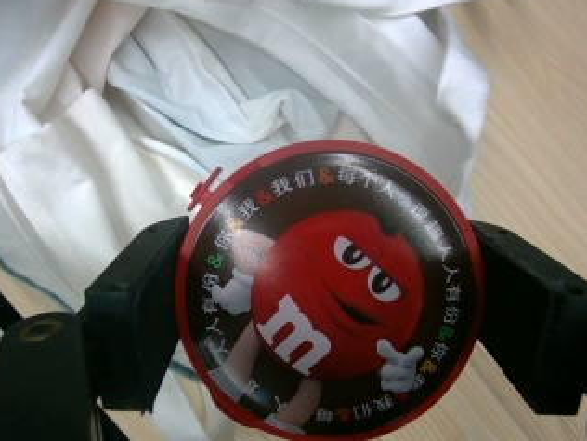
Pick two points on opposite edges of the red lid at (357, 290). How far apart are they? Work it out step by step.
Physical size: about 5.4 cm
Edges: (177, 290), (482, 290)
Apparent size = 482 - 177 = 305 px
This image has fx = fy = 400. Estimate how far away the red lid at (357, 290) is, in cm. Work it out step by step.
Distance from the camera = focal length * physical size / apparent size = 400 * 5.4 / 305 = 7.1 cm
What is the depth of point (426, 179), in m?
0.069
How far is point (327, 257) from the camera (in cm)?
6.8
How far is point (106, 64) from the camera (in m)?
0.267
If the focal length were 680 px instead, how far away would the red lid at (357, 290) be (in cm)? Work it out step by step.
Distance from the camera = focal length * physical size / apparent size = 680 * 5.4 / 305 = 12.0 cm
